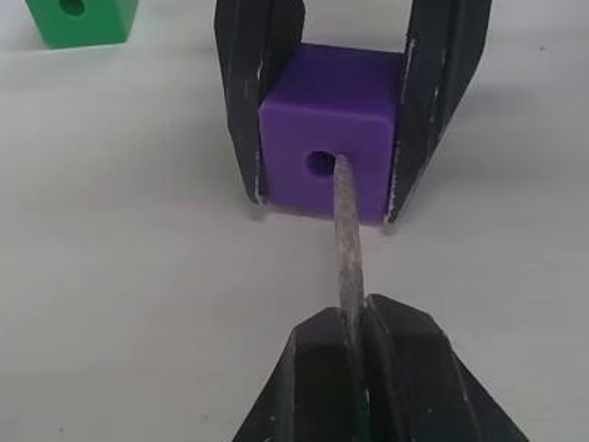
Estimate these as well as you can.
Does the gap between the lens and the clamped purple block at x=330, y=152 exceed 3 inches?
yes
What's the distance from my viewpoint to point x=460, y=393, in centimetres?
That's 6.7 centimetres.
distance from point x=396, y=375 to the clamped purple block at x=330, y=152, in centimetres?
Around 7.3 centimetres, point to point.
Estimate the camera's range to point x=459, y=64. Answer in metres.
That's 0.126 metres.
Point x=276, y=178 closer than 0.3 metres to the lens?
yes
